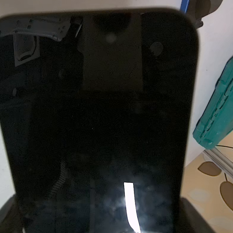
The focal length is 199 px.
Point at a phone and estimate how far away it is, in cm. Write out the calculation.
Position in the image: (92, 119)
Edges: (3, 141), (187, 141)
Apparent span = 187 − 3 = 184 px
Real span ≈ 7.2 cm
Distance = focal length × real span / apparent span = 199 × 7.2 / 184 = 7.8 cm
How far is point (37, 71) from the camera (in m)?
0.072
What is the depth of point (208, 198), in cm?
73.5
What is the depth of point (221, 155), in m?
0.793
